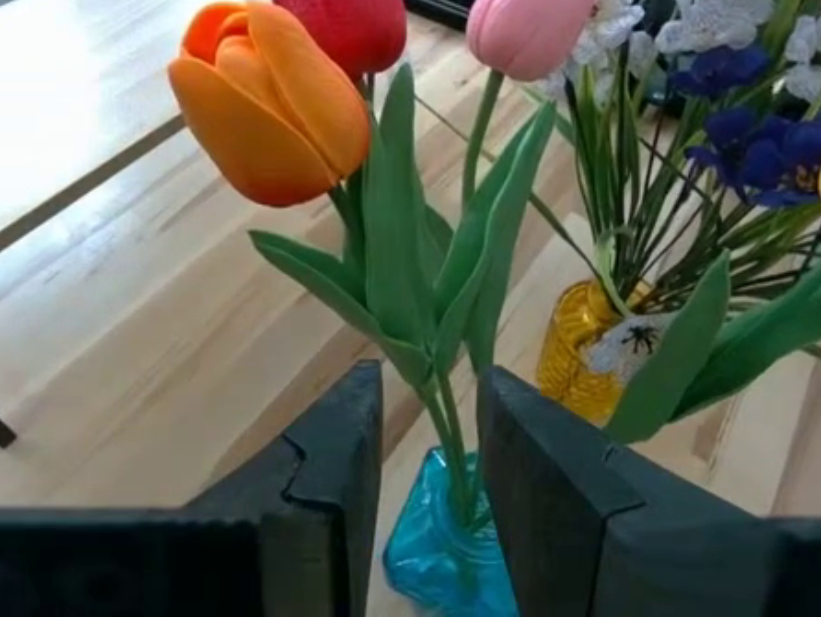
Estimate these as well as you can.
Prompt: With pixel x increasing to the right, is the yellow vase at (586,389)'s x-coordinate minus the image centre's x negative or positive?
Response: positive

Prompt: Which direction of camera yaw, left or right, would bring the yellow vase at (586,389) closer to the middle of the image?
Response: right

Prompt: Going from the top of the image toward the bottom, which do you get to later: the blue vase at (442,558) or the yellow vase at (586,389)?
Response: the blue vase

